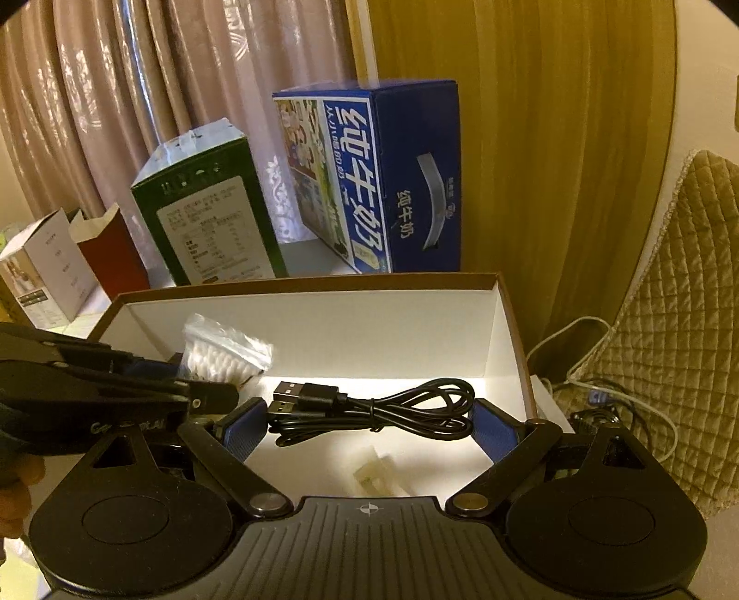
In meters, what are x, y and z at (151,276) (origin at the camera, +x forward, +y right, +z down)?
(0.515, -0.377, -0.076)

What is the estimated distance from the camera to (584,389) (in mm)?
594

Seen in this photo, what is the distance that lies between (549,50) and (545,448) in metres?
0.49

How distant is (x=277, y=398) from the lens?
13.7cm

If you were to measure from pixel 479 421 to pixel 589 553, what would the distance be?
8.6cm

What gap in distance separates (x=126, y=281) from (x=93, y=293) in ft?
0.64

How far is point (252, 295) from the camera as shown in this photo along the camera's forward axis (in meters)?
0.25

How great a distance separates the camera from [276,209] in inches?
45.66

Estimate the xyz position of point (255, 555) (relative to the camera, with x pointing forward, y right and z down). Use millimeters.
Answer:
(42, -17, 37)

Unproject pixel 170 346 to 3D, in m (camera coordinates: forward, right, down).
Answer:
(0.317, -0.206, 0.028)

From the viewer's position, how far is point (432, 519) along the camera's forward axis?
2.09 inches

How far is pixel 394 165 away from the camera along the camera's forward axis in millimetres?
266

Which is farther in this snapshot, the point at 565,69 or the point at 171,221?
the point at 565,69

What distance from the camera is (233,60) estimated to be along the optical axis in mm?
880

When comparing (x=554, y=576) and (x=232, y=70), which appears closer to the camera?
(x=554, y=576)

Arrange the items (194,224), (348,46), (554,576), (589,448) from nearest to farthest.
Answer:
(554,576), (589,448), (194,224), (348,46)

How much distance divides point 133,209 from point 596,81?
165.3 centimetres

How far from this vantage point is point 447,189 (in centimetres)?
30.3

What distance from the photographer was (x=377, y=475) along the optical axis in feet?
0.73

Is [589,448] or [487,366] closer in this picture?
[589,448]

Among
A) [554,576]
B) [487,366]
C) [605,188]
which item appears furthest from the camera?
[605,188]

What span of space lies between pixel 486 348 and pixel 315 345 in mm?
138

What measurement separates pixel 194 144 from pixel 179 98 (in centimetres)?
100.7
